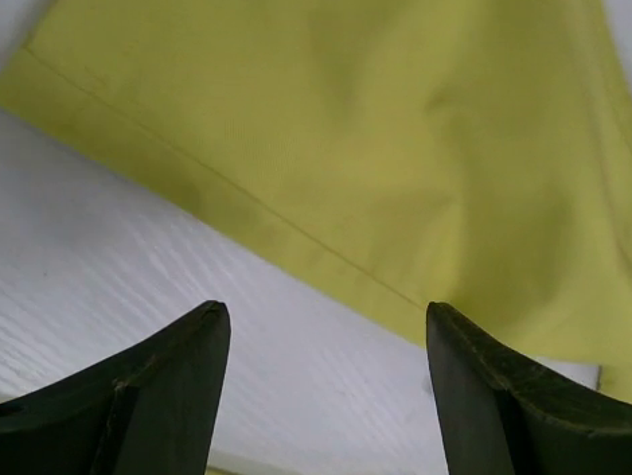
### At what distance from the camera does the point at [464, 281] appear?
24.3 cm.

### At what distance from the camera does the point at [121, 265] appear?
17.6 cm.

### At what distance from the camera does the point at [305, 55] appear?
17.8 cm.

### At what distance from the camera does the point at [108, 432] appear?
7.5 cm.

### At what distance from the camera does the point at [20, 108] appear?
14.6 cm.

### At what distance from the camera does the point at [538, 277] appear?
24.2 cm.

